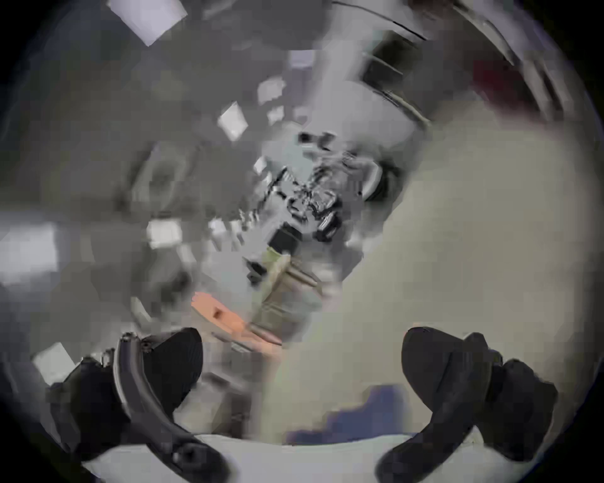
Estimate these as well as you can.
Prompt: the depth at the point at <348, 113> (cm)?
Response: 258.4

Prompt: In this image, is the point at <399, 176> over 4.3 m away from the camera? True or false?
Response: false

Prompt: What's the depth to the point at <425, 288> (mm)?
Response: 464

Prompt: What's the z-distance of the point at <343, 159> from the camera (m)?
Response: 2.269

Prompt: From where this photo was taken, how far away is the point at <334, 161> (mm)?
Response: 2167

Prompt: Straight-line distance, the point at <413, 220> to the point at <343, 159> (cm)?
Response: 185.3

